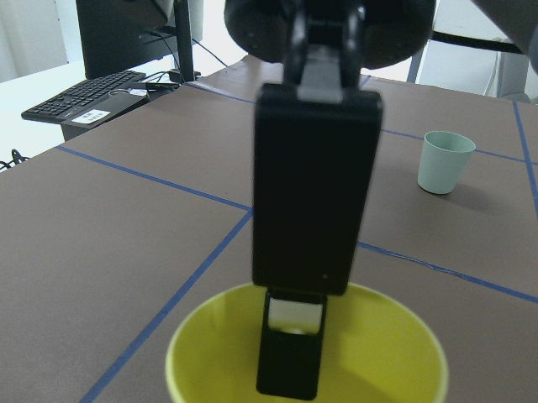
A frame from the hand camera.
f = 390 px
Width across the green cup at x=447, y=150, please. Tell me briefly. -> Around 2.6 inches, I'd say.
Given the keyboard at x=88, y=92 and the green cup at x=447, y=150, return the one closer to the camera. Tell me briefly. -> the green cup
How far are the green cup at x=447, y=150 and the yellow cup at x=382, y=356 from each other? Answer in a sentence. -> My estimate is 20.3 inches.
